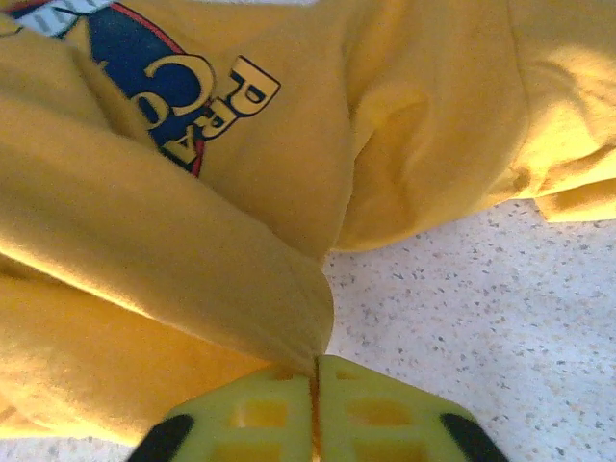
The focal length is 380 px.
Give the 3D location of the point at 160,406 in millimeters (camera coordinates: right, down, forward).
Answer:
(-46, 53, 115)

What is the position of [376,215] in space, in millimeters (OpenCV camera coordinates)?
(31, -9, 176)

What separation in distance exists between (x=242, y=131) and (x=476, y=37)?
10.5 centimetres

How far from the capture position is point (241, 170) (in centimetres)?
16.1

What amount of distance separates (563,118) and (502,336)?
0.348ft

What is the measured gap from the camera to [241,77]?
17.1 centimetres

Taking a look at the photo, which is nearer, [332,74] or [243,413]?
[243,413]

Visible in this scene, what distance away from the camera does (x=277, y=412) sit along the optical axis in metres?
0.07

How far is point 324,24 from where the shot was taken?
169mm

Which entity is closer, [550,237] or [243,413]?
[243,413]

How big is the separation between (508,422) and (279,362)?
0.534 feet

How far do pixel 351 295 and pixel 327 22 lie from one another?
0.428ft

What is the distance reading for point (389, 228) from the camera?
177 mm

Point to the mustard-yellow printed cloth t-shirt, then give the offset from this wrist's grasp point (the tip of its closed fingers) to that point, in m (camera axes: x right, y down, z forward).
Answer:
(288,144), offset (-0.010, -0.073, 0.068)

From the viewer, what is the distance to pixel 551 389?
0.614 feet

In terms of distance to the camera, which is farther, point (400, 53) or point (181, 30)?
point (181, 30)

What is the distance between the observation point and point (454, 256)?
0.630 ft

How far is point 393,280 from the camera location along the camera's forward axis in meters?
0.19
